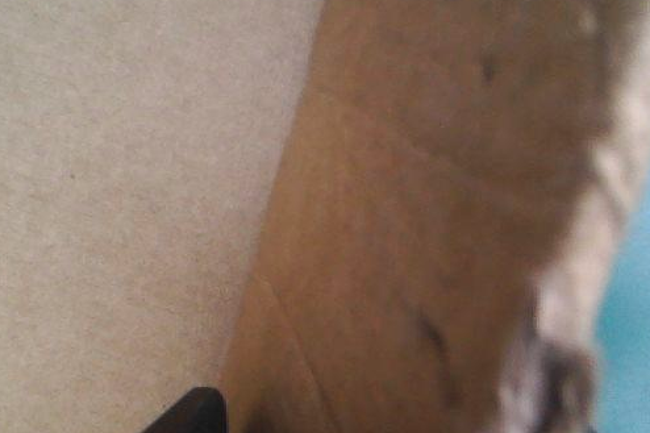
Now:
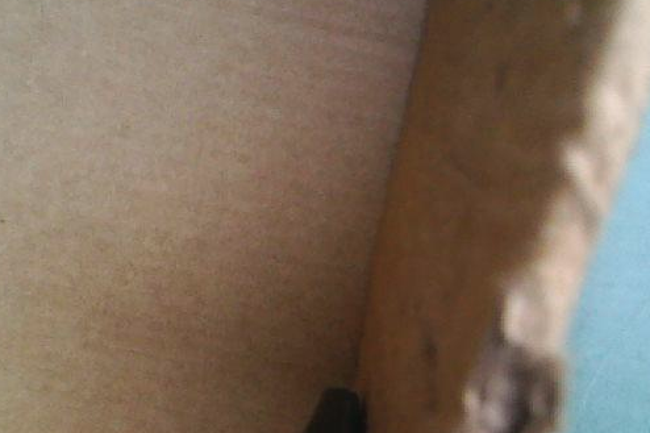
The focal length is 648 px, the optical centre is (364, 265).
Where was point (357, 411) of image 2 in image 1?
on the gripper
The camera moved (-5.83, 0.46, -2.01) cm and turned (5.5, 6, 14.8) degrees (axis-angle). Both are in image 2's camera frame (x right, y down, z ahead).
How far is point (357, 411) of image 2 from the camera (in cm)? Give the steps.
Same point in image 1: it moves with the camera, so can't triangulate
Estimated depth ~ 10.9 cm
